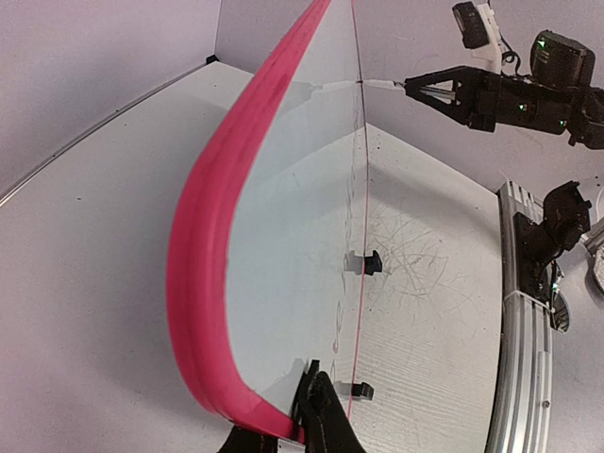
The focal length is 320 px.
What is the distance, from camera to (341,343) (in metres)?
0.312

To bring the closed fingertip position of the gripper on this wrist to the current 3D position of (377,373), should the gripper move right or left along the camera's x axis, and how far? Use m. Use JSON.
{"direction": "right", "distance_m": 0.091}

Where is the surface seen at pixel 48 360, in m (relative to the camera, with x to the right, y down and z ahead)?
(-0.247, 0.141, 0.236)

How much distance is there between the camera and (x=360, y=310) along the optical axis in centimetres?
35.8

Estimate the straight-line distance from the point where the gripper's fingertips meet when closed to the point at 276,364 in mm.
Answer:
29

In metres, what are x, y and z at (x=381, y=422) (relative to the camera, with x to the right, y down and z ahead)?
(0.091, 0.208, 0.279)

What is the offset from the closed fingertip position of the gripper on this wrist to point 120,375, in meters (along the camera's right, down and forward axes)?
(-0.167, 0.096, 0.160)

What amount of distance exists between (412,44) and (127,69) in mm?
532

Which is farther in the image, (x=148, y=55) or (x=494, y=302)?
(x=148, y=55)

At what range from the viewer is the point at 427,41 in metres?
0.503

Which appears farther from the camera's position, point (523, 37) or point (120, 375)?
point (523, 37)

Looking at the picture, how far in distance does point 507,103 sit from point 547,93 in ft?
0.174

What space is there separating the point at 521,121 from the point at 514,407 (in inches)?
13.89

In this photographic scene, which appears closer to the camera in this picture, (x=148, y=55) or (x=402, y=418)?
(x=402, y=418)

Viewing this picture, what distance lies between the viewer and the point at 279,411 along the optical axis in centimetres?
7.0

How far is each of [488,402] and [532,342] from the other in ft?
0.435

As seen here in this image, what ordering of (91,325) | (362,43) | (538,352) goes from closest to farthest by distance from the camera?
(91,325) → (538,352) → (362,43)

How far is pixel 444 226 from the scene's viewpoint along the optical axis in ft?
1.601

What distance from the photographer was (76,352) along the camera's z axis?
0.252 metres

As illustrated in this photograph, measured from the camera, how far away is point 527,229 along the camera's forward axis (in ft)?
1.662

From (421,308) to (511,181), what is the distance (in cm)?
43.1

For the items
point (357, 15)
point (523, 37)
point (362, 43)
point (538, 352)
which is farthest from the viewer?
point (362, 43)

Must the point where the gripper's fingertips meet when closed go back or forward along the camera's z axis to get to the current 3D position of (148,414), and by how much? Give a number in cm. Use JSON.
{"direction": "forward", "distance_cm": 14.5}

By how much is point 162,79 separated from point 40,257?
1.461 feet

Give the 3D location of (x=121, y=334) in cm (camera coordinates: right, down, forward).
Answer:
(-17.4, 11.5, 27.8)

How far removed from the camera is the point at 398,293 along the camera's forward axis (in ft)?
1.268

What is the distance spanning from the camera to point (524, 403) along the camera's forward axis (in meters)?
0.300
